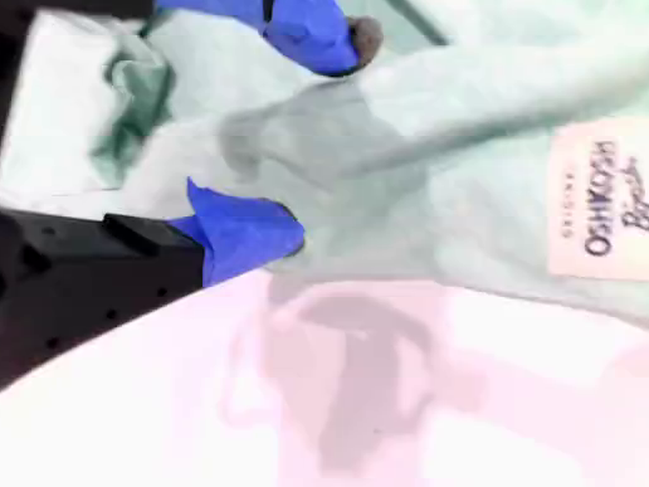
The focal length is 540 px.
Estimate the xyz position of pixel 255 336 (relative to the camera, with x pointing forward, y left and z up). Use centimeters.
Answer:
(16.6, 2.1, -3.1)

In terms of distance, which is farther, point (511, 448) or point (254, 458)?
point (254, 458)

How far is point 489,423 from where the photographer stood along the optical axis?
12.4 centimetres

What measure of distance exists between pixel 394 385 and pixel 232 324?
59 millimetres

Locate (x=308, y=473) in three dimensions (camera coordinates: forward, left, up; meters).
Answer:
(0.155, 0.004, -0.072)

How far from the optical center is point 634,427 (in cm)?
10.8

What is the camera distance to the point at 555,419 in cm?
11.6

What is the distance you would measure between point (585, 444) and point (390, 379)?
1.81 inches

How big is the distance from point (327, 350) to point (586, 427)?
0.066m

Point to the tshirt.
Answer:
[515,79]

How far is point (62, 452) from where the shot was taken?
227mm

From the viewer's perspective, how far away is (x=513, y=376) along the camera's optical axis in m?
0.121

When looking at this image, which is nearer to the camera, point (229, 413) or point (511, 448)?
point (511, 448)

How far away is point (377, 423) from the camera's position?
14.1cm

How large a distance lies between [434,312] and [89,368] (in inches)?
5.89

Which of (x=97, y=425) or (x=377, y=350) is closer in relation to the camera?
(x=377, y=350)

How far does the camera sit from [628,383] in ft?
0.358

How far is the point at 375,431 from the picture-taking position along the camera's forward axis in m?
0.142
